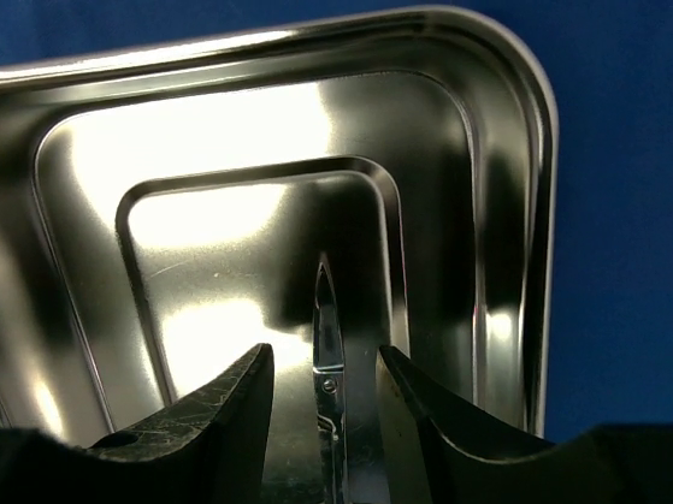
<question>Relative to the hand, does the blue cloth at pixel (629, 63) fall on the left or right? Reply in plain English.</question>
<answer>Right, judging by the image.</answer>
<question>The blue cloth: still ahead of the fingertips after they advance 0.027 m in the direction they face? Yes or no?</question>
<answer>Yes.</answer>
<question>left or right of the jaws: the steel tray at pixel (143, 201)
Reply in plain English.</question>
<answer>Easy: left.</answer>
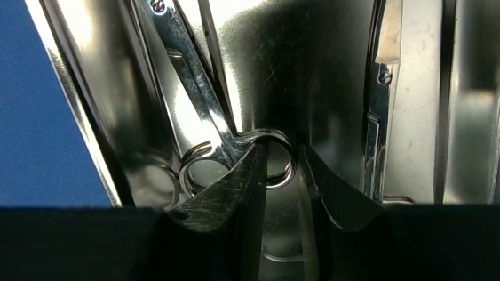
<question>Relative to the hand, does the blue cloth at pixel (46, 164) fall on the left or right? Reply in plain English.</question>
<answer>Left, judging by the image.</answer>
<question>left or right of the jaws: the instrument at pixel (222, 147)
Reply in plain English.</question>
<answer>Easy: left.</answer>
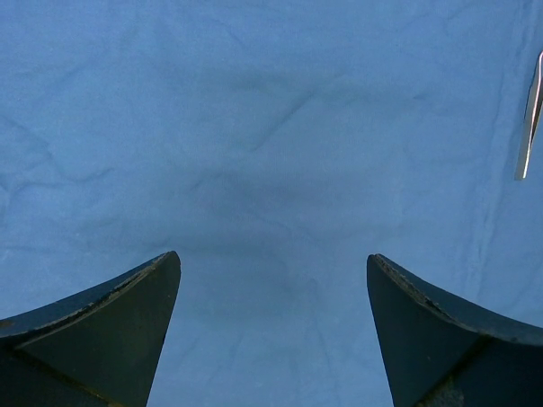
<question>Relative to the hand, does the tweezers at pixel (538, 89) fall on the left or right? Reply in plain English.</question>
<answer>Right, judging by the image.</answer>
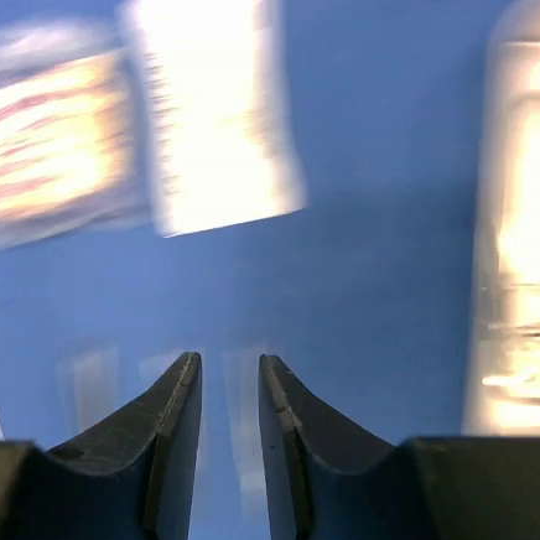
<question>Relative to the hand, does the blue cloth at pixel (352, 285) fall on the left or right? Reply in plain English.</question>
<answer>Right, judging by the image.</answer>
